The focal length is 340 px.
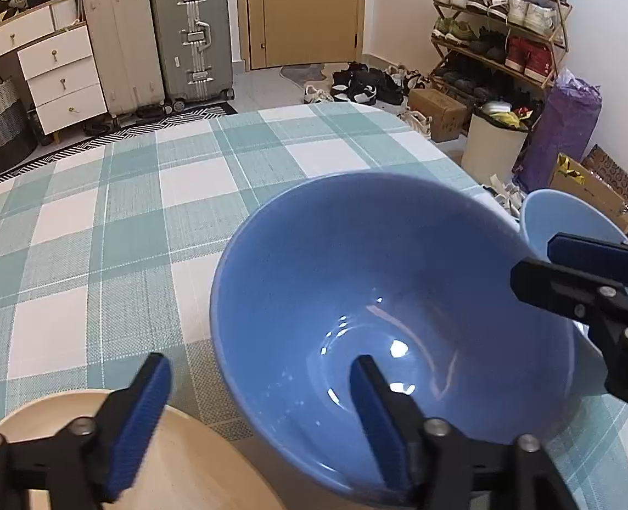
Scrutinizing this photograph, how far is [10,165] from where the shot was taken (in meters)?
1.394

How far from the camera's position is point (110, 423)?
67mm

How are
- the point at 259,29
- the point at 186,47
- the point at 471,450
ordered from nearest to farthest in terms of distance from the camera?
the point at 471,450 → the point at 186,47 → the point at 259,29

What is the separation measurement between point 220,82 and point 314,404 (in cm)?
211.5

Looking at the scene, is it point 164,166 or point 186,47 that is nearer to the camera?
point 164,166

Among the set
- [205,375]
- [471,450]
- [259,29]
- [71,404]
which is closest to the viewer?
[471,450]

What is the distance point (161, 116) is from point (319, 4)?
1680 mm

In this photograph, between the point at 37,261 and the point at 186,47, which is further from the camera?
the point at 186,47

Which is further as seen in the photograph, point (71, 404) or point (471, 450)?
point (71, 404)

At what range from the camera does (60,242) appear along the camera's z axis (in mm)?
310

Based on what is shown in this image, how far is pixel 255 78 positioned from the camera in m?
2.365

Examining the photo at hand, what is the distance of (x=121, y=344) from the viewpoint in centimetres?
24.0

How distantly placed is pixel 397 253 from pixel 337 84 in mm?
2186

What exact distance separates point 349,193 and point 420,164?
0.297 meters

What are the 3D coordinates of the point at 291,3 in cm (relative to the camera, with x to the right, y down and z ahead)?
(-9.0, -203.8, 216.0)

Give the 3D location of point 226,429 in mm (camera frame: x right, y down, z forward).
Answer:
(-58, 124, 210)

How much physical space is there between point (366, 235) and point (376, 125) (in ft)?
1.238

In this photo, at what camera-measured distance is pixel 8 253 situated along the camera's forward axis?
28.7 cm

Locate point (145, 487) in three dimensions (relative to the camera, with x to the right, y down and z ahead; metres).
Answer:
(-0.101, 0.149, 0.155)

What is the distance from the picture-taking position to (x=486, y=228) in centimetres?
21.1

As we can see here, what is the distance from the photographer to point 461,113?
66.02 inches

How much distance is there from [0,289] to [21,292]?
0.133 feet

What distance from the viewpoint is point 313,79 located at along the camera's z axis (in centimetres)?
241.9
